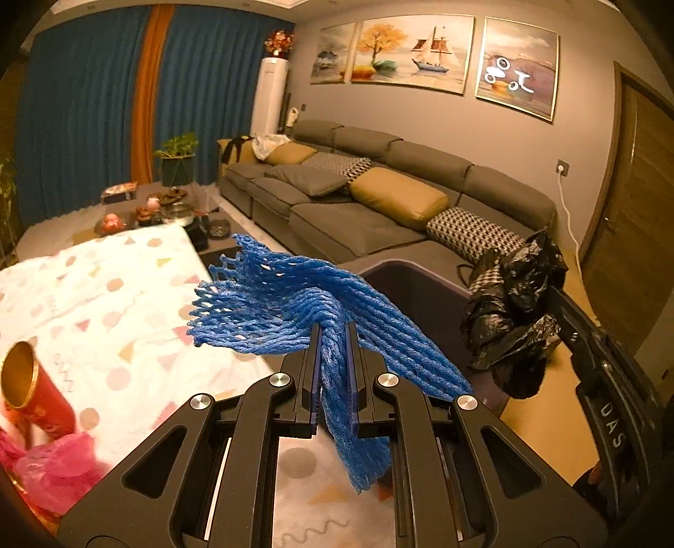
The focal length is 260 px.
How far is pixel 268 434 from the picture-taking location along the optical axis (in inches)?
2.13

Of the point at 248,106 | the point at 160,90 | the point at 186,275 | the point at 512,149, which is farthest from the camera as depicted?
the point at 248,106

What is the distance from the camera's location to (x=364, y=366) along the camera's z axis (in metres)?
0.09

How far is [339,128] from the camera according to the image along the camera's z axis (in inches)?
85.06

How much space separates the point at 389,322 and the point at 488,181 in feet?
5.33

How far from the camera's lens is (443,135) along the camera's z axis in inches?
63.88

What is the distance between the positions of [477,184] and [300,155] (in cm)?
149.4

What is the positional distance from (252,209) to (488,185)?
1.73m

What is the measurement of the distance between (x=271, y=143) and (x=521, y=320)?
265.6 cm

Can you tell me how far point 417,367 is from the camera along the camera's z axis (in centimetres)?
10.8

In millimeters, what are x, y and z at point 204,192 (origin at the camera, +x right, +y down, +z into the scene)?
(-801, -470, 1391)

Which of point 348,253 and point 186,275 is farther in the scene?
point 348,253

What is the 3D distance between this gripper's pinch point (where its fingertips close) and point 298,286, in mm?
33

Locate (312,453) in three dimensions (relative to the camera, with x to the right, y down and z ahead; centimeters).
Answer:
(-1.9, 16.0, 18.0)

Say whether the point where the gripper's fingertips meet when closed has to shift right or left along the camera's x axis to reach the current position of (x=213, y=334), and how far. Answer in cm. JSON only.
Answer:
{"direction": "left", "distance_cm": 6.0}

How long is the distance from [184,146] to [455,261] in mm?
1501

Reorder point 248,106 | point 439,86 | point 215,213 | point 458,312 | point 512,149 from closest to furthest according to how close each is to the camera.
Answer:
point 458,312
point 215,213
point 512,149
point 439,86
point 248,106

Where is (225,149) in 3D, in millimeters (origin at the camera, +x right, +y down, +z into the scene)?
(-1113, -1201, 2239)

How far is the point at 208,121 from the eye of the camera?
8.098 ft

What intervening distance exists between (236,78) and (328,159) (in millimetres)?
1908

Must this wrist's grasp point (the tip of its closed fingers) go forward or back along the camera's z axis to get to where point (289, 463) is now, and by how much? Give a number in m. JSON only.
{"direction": "forward", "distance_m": 0.037}

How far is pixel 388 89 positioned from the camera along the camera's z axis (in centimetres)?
182.1

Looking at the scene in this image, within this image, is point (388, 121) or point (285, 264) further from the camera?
point (388, 121)

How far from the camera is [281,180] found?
1.82m

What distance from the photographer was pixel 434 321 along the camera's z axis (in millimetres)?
344

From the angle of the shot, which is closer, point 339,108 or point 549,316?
point 549,316

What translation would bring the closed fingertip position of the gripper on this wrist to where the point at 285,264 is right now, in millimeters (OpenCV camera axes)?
(-26, -37, 7)
